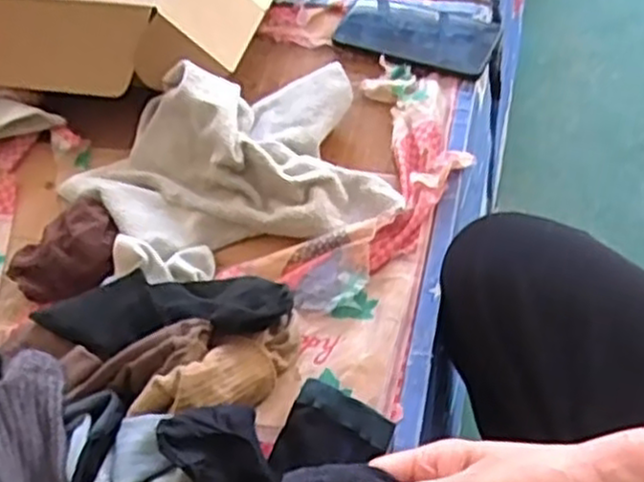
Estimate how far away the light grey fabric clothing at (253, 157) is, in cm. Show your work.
Opposite edges: (58, 192), (352, 94)
Real span: about 26.6 cm
Apparent span = sqrt((352 - 58)^2 + (192 - 94)^2) = 310 px
Focal length: about 740 px
Distance = focal length * real span / apparent span = 740 * 26.6 / 310 = 63.5 cm
